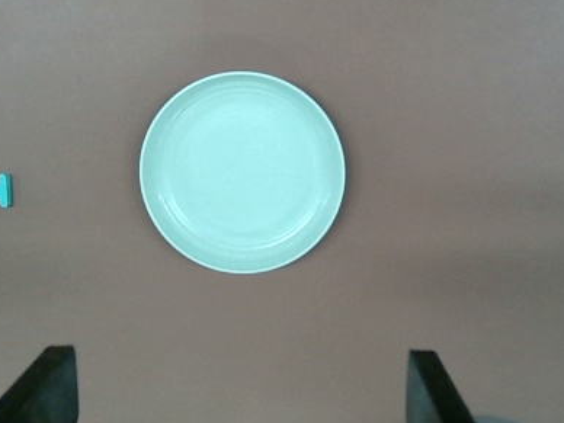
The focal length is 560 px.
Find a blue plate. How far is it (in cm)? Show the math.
Pixel: (243, 159)
Edge pixels: (140, 172), (345, 172)
Size in pixels = 345 - 140 = 205 px
Actual size ≈ 19.7 cm
Depth = focal length × actual size / size in pixels = 560 × 19.7 / 205 = 53.8 cm
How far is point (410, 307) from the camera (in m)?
0.583
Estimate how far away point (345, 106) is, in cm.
55.1
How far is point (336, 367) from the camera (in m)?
0.597
